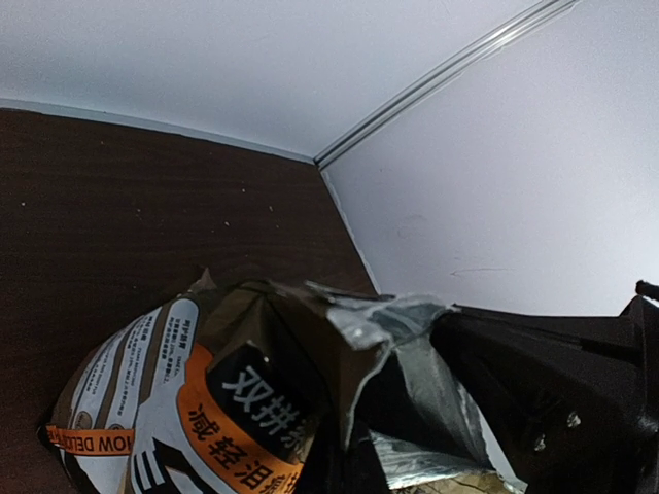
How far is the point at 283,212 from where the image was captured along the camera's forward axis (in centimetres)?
60.3

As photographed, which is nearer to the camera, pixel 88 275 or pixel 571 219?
pixel 88 275

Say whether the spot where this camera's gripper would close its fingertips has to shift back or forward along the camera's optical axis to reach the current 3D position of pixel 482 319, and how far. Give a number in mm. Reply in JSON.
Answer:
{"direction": "forward", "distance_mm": 24}

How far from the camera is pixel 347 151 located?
2.655ft

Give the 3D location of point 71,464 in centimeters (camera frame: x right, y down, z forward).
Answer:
(-14.5, 11.3, 12.6)

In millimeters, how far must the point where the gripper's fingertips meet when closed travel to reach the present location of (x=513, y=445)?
68

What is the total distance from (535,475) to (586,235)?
62.3 cm

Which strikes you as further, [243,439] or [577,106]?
[577,106]

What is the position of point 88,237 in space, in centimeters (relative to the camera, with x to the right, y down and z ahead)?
(-26.5, -2.2, 30.1)

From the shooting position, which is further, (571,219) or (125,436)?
(571,219)

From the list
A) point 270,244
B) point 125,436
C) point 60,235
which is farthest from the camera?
point 270,244

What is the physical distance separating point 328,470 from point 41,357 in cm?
29.8

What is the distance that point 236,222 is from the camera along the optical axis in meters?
0.50

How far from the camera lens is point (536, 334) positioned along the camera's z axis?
0.345ft

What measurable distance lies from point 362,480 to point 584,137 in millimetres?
734

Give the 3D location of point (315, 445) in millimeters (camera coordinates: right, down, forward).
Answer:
(-6, 46, 77)

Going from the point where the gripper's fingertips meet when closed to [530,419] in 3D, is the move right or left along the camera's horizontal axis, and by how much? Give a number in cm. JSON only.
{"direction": "right", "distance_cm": 7.0}

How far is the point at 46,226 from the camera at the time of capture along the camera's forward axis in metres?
0.27

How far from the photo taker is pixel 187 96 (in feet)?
1.48

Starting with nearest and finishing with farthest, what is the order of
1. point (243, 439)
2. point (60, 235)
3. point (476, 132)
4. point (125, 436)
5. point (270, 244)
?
point (243, 439)
point (125, 436)
point (60, 235)
point (270, 244)
point (476, 132)

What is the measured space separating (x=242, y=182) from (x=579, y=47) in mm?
737

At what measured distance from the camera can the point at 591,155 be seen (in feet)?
1.75

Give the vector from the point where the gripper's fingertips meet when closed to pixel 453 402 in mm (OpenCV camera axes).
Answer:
(41, 0, 22)

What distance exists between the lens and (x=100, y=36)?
0.927 feet

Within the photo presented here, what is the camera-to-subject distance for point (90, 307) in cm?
27.5

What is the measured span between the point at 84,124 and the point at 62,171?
0.294ft

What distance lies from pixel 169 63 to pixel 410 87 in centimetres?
51.4
